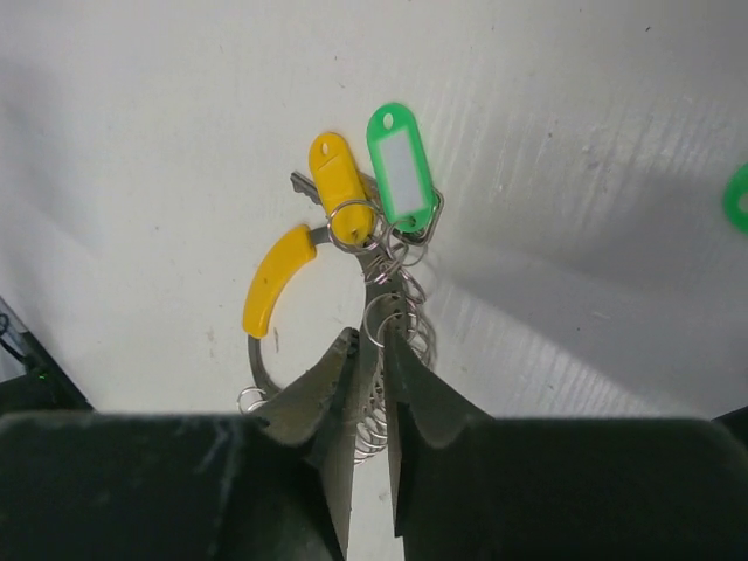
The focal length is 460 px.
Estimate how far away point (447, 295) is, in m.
0.18
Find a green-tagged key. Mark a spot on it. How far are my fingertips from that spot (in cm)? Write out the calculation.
Where the fingertips would meet: pixel (371, 337), depth ≈ 14.9 cm
Green-tagged key: pixel (393, 137), depth ≈ 17.2 cm
Ahead = object depth - fingertip depth = 17.2 - 14.9 = 2.3 cm
Right of the fingertips ≈ 0.8 cm
Down from the fingertips ≈ -7.3 cm
Distance = √(ahead² + right² + down²) = √(2.3² + 0.8² + (-7.3)²) = 7.7 cm
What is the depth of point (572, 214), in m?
0.14
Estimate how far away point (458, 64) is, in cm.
15.2
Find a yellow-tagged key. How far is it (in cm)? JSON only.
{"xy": [333, 170], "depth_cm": 19.1}
